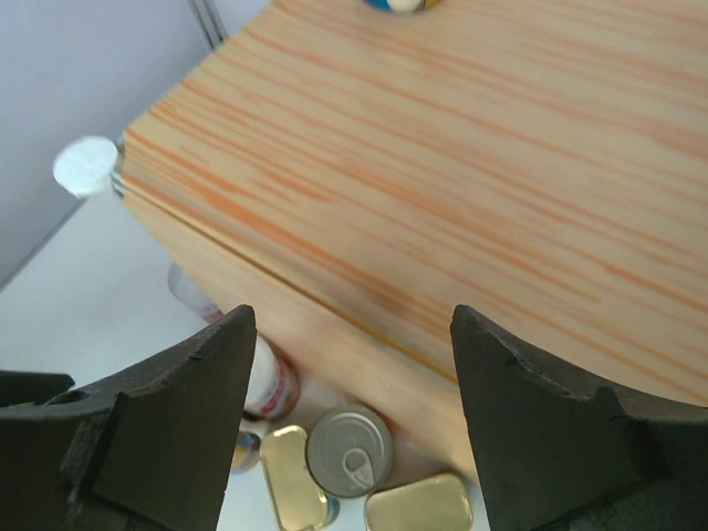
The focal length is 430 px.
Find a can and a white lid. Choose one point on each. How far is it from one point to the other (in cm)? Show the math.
Can: at (434, 503), depth ≈ 38.6 cm
White lid: at (84, 165), depth ≈ 23.7 cm
Difference across the image ≈ 34.9 cm
Depth difference = 38.6 − 23.7 = 14.9 cm
Distance = √(difference across the image² + depth difference²) = √(34.9² + 14.9²) = 37.9 cm
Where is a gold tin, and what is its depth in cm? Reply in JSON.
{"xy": [303, 508], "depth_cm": 39.5}
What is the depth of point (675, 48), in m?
0.254
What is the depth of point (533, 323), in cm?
18.4
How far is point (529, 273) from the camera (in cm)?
19.5
